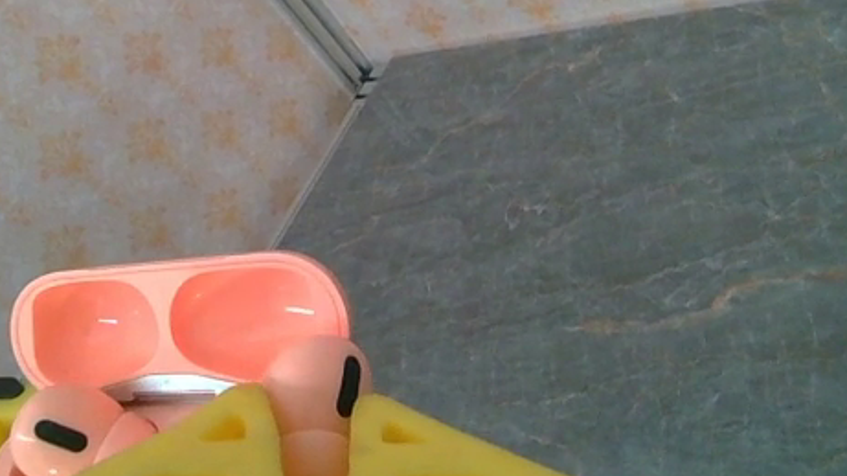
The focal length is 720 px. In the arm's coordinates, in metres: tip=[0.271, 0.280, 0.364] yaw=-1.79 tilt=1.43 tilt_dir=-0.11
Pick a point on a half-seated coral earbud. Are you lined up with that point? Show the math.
Half-seated coral earbud: at (316, 381)
Going straight down, the gripper lands at: (324, 433)
Gap right in the image ~ 0.003 m
Gap up in the image ~ 0.003 m
Image right, in the arm's axes = (cos(yaw), sin(yaw)) = (cos(-1.79), sin(-1.79)) = (-0.217, -0.976)
Image up, in the arm's axes = (-sin(yaw), cos(yaw)) = (0.976, -0.217)
Move = gap right * image right + gap up * image up = 0.003 * (-0.217, -0.976) + 0.003 * (0.976, -0.217) = (0.002, -0.004) m
Goal = tip + move = (0.271, 0.280) + (0.002, -0.004) = (0.273, 0.276) m
Distance to move = sqrt(0.002**2 + (-0.004)**2) = 0.004 m
Lined up (within 0.02 m)? 0.004 < 0.02, so yes
